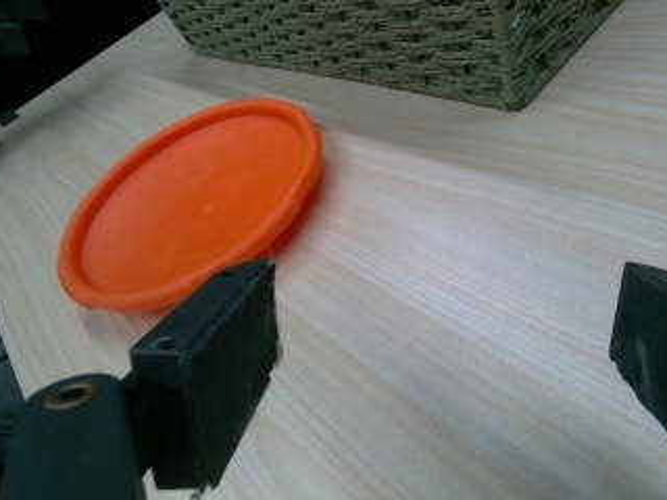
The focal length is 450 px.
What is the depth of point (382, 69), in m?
0.26
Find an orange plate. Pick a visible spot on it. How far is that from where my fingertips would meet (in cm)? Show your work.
Where the fingertips would meet: pixel (435, 276), depth ≈ 11.2 cm
Orange plate: pixel (196, 203), depth ≈ 26.2 cm
Ahead = object depth - fingertip depth = 26.2 - 11.2 = 15.0 cm
Right of the fingertips ≈ -12.6 cm
Down from the fingertips ≈ -3.4 cm
Total distance = sqrt(ahead^2 + right^2 + down^2) = sqrt(15.0^2 + (-12.6)^2 + (-3.4)^2) = 19.9 cm
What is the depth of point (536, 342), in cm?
14.6
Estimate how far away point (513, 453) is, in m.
0.13
